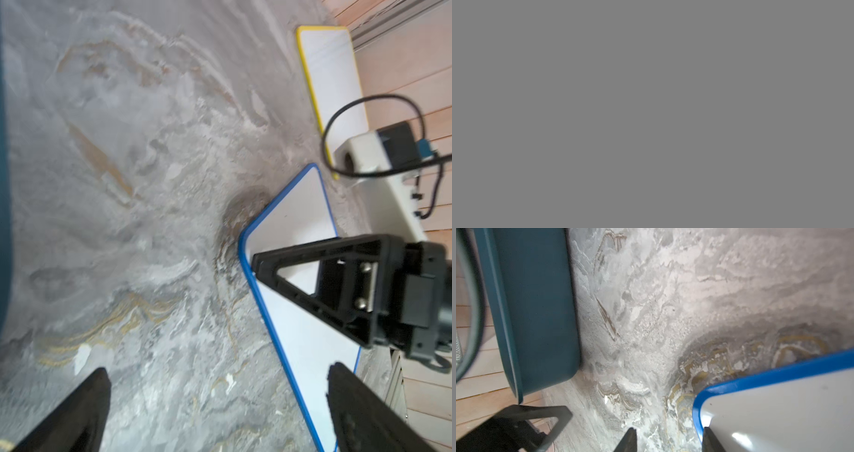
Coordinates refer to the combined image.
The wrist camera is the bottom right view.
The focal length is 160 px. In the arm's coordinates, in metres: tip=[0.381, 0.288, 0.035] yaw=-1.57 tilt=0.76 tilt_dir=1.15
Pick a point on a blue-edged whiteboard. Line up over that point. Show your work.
Blue-edged whiteboard: at (806, 415)
Spot straight below the gripper: (690, 419)
Offset right in the image ≈ 0.059 m
Offset up in the image ≈ 0.028 m
Image right, in the arm's axes = (cos(yaw), sin(yaw)) = (cos(-1.57), sin(-1.57)) = (0.001, -1.000)
Image up, in the arm's axes = (-sin(yaw), cos(yaw)) = (1.000, 0.001)
Move = offset right × image right + offset up × image up = 0.059 × (0.001, -1.000) + 0.028 × (1.000, 0.001) = (0.028, -0.059) m
New position = tip + move = (0.381, 0.288) + (0.028, -0.059) = (0.409, 0.229) m
Length of the move = √(0.028² + (-0.059)²) = 0.065 m
Lined up to begin with (within 0.02 m)? 0.065 ≥ 0.02, so no
